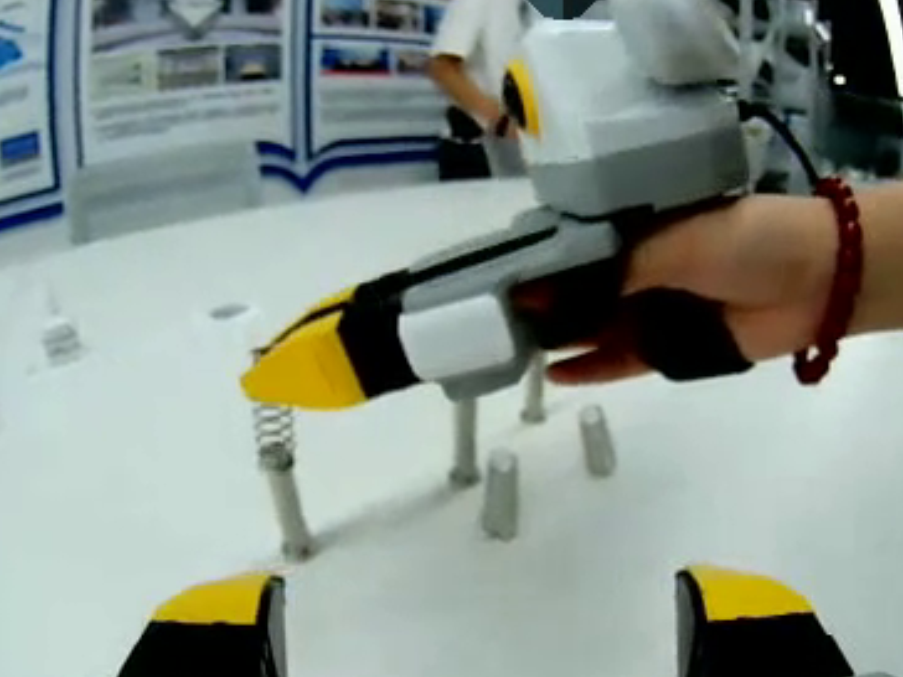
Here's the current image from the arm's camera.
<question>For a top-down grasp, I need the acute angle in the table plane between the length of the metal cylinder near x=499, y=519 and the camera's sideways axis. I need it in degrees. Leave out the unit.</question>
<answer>85</answer>
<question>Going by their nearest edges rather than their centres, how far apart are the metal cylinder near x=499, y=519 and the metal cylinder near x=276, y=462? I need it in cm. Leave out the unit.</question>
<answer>8</answer>
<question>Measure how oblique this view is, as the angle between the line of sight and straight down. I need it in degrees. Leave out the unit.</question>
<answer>66</answer>
